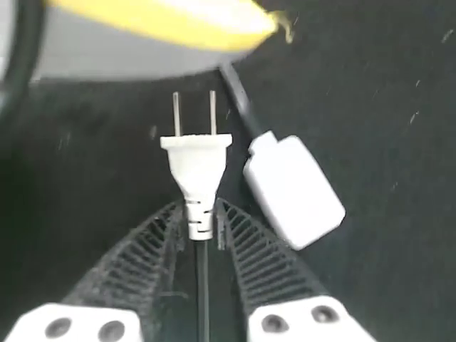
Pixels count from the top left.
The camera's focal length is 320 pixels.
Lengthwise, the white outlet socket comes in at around 0.057m.
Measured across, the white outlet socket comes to 0.035m.
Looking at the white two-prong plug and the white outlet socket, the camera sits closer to the white two-prong plug.
